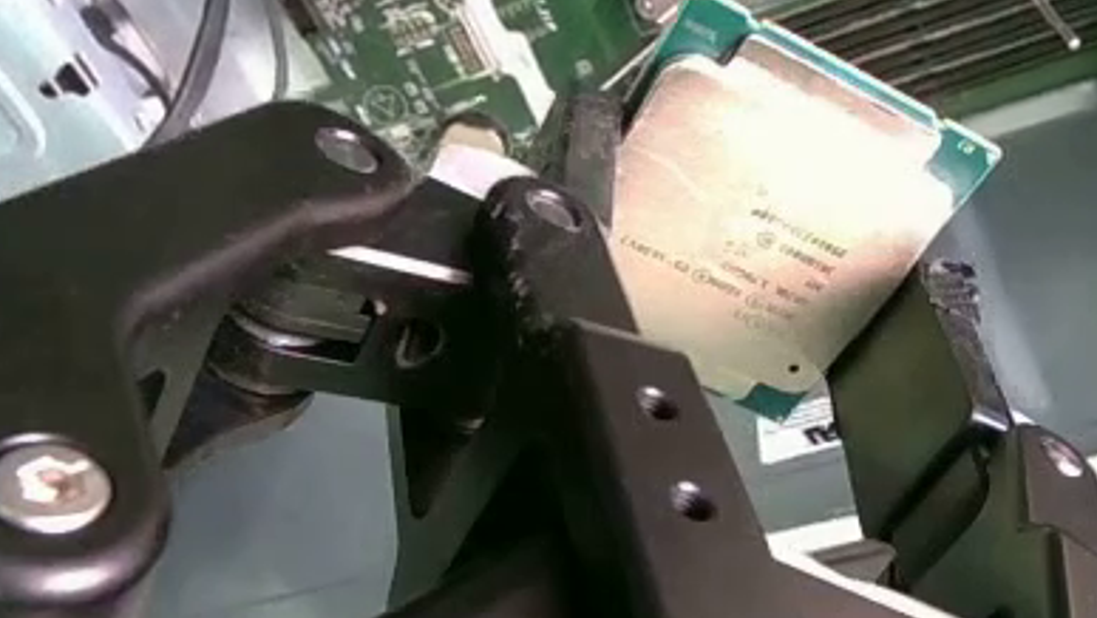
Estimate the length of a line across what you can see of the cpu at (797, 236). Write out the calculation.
Actual span ~ 4.2 cm
Endpoints: (621, 138), (894, 290)
Span in the image = sqrt((894 - 621)**2 + (290 - 138)**2) = 312 px
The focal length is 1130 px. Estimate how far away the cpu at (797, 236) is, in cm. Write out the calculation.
Depth = focal length * actual span / span in the image = 1130 * 4.2 / 312 = 15.2 cm
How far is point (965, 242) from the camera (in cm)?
28.7
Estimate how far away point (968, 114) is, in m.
0.325
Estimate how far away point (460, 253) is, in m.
0.112
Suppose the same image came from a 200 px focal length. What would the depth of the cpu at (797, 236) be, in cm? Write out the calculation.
Depth = focal length * actual span / span in the image = 200 * 4.2 / 312 = 2.7 cm
